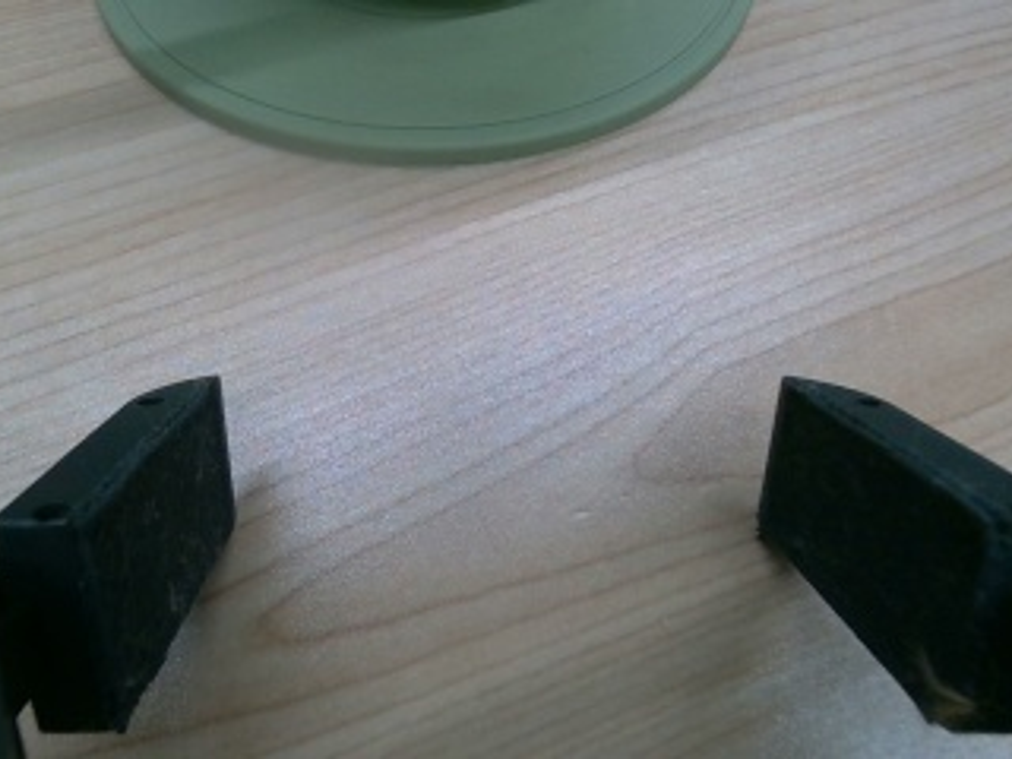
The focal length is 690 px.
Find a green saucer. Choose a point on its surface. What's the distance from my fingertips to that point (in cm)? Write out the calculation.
Where the fingertips would meet: pixel (489, 425), depth ≈ 11.4 cm
Green saucer: pixel (425, 77), depth ≈ 14.1 cm
Forward = object depth − fingertip depth = 14.1 − 11.4 = 2.7 cm
Right of the fingertips ≈ -1.1 cm
Down from the fingertips ≈ -7.0 cm
Straight-line distance = √(forward² + right² + down²) = √(2.7² + (-1.1)² + (-7.0)²) = 7.6 cm
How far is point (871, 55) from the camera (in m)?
0.150
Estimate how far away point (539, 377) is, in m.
0.113
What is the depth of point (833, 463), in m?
0.077
